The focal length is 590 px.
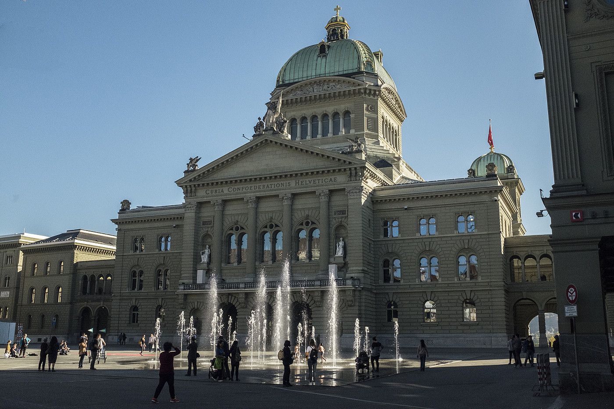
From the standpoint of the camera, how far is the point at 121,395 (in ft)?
63.3

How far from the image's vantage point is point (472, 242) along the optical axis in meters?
53.5

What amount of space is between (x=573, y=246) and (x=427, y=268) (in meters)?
36.4

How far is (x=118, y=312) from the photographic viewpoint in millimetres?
66250

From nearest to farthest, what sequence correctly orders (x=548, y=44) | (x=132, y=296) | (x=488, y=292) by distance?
(x=548, y=44) < (x=488, y=292) < (x=132, y=296)

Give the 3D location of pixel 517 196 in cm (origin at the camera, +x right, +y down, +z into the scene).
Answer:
(2828, -106, 7981)

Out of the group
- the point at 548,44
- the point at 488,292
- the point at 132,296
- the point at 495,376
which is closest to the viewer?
the point at 548,44

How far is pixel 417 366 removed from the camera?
33281 mm

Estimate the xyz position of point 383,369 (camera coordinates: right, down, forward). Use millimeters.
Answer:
(4076, 8733, 31500)

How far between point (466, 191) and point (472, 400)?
36.8m

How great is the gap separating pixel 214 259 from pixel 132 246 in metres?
13.9

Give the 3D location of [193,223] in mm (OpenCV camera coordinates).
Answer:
(-11522, 1909, 60219)

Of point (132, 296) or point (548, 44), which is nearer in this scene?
point (548, 44)

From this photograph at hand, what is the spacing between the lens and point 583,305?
18.5 m

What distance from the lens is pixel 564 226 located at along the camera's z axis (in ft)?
62.7

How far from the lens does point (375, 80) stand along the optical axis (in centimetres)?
6881

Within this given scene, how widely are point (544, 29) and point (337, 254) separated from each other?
34.9 meters

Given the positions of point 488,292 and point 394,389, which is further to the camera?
point 488,292

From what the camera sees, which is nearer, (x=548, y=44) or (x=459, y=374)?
(x=548, y=44)

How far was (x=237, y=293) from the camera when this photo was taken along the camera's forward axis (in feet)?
184

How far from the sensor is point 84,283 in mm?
75188

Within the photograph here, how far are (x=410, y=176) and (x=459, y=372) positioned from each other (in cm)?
4661

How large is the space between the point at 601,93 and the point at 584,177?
3049 millimetres
